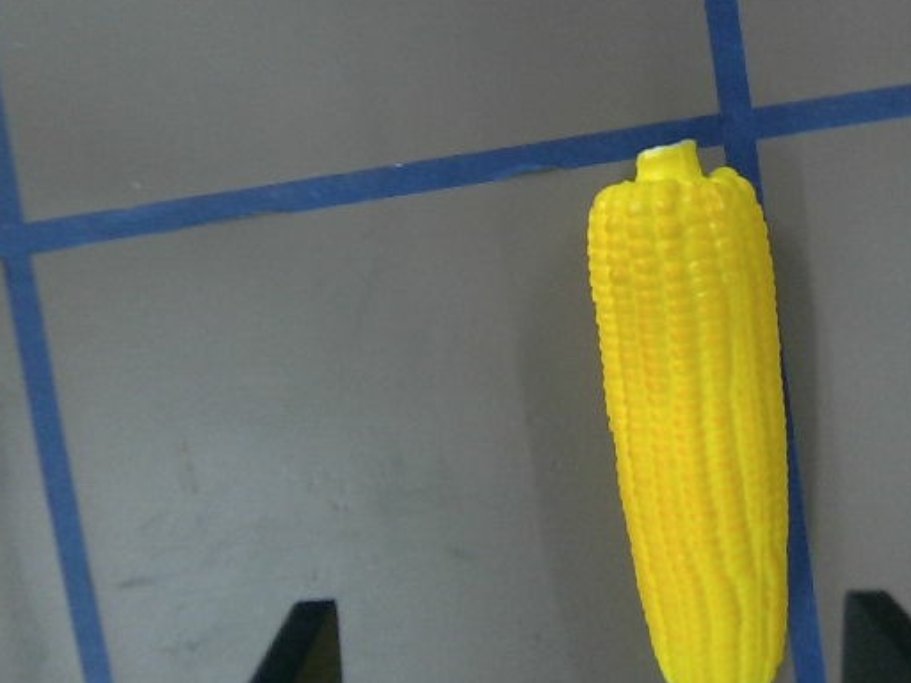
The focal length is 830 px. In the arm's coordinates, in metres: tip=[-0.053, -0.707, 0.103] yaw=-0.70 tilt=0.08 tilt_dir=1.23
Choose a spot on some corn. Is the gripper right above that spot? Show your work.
Corn: at (682, 274)
Where the gripper would land: (574, 485)
Gap right in the image ~ 0.029 m
Gap up in the image ~ 0.066 m
Image right, in the arm's axes = (cos(yaw), sin(yaw)) = (cos(-0.70), sin(-0.70)) = (0.765, -0.644)
Image up, in the arm's axes = (-sin(yaw), cos(yaw)) = (0.644, 0.765)
Move = gap right * image right + gap up * image up = 0.029 * (0.765, -0.644) + 0.066 * (0.644, 0.765) = (0.065, 0.032) m
Goal = tip + move = (-0.053, -0.707) + (0.065, 0.032) = (0.012, -0.675) m
Length of the move = sqrt(0.065**2 + 0.032**2) = 0.072 m
Lined up (within 0.02 m)? 0.072 >= 0.02, so no
